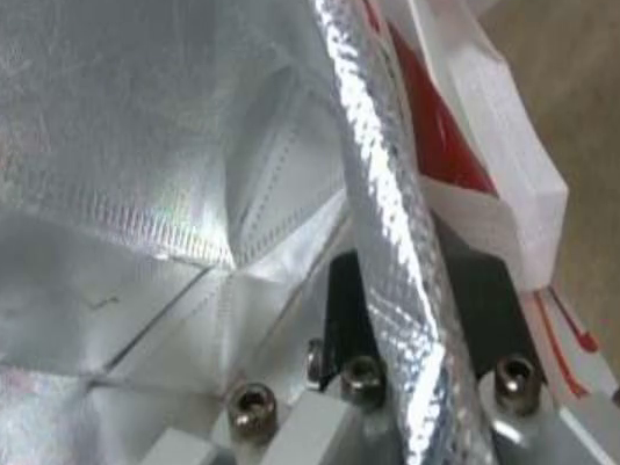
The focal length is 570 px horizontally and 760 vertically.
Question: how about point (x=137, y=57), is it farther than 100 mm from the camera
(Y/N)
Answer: Y.

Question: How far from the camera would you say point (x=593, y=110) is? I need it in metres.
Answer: Estimated at 1.029 m.

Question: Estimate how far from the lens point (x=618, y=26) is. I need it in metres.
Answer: I'd estimate 1.114 m.

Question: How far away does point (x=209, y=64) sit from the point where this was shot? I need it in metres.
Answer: Maybe 0.208 m.

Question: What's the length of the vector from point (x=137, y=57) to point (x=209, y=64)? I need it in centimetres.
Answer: Roughly 2.6 cm.

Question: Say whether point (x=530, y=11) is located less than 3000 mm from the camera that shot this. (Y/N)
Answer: Y.

